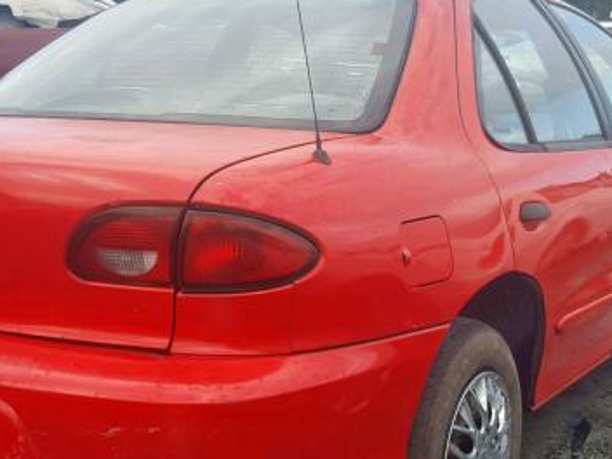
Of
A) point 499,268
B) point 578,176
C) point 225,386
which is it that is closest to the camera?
point 225,386

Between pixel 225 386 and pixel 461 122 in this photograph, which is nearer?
pixel 225 386

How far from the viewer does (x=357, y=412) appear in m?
2.23

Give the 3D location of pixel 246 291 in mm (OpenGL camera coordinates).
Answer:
(-119, -122, -2126)

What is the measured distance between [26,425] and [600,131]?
2235 millimetres

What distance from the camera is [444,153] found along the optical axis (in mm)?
2650

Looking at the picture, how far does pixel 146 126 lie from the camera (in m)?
2.57

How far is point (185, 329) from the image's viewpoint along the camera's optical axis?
6.98ft

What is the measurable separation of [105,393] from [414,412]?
28.4 inches

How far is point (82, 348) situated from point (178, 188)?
0.39 meters

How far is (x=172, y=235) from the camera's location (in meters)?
2.13

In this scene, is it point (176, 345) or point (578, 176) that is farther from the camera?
point (578, 176)

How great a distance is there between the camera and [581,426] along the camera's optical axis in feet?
12.7

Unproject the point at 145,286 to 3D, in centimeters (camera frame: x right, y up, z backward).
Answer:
(-32, -11, -215)

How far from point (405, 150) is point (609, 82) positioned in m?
1.63

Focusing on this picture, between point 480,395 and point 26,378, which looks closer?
point 26,378

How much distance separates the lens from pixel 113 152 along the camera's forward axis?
2.30m

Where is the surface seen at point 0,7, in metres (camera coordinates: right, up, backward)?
(-2.07, 1.50, -7.29)

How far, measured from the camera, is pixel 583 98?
11.9 feet

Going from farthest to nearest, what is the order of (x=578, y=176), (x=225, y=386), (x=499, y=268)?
(x=578, y=176), (x=499, y=268), (x=225, y=386)

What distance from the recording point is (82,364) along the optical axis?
2.15m

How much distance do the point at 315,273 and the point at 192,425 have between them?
1.28 feet

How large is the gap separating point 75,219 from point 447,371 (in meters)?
0.92
